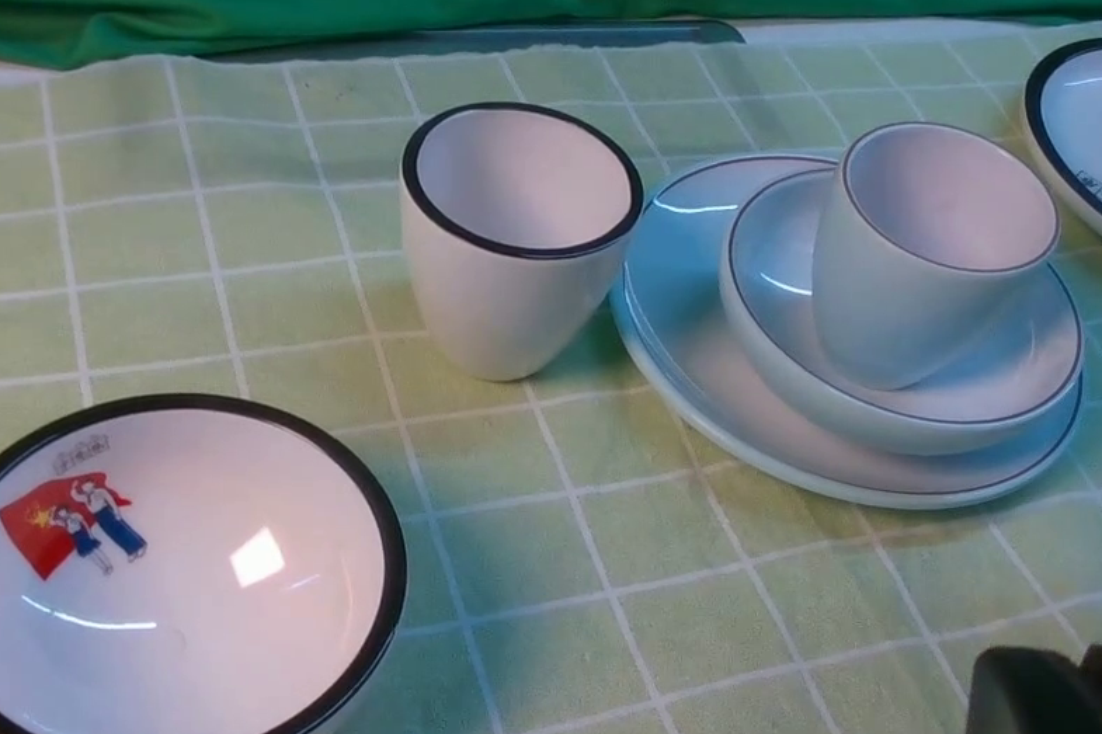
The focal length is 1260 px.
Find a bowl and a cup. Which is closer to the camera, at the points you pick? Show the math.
Bowl: at (167, 570), depth ~ 36.4 cm
Cup: at (522, 191), depth ~ 43.6 cm
Comparison: 36.4 < 43.6
Answer: bowl
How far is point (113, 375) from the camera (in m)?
0.422
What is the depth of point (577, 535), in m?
0.413
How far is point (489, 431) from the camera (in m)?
0.435
